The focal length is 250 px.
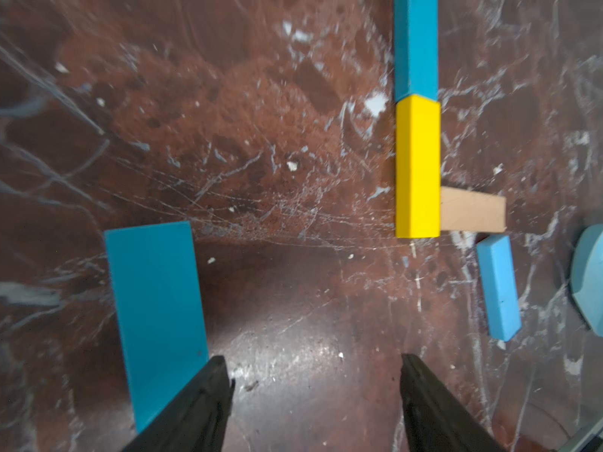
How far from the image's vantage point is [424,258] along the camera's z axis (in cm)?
19.4

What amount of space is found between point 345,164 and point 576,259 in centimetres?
36.9

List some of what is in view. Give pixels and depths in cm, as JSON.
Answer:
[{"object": "teal block", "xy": [157, 306], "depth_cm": 10.5}]

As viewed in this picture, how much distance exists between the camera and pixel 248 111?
13.5 cm

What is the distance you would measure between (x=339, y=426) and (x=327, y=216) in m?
0.12

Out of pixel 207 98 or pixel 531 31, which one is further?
pixel 531 31

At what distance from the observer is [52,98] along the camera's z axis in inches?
4.03

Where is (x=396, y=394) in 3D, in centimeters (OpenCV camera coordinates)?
(6.9, 11.4, 18.1)

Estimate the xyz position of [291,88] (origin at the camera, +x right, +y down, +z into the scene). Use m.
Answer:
(-0.005, -0.074, 0.145)

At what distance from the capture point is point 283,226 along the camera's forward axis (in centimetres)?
14.2

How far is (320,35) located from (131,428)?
8.41 inches

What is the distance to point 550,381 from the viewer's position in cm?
28.8

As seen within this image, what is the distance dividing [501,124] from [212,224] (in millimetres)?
285

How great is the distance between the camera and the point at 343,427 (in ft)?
0.53

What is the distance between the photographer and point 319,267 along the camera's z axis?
15.2cm

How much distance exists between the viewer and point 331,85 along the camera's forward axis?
0.16 m

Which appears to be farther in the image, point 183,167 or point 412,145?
point 412,145

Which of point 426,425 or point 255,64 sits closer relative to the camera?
point 426,425
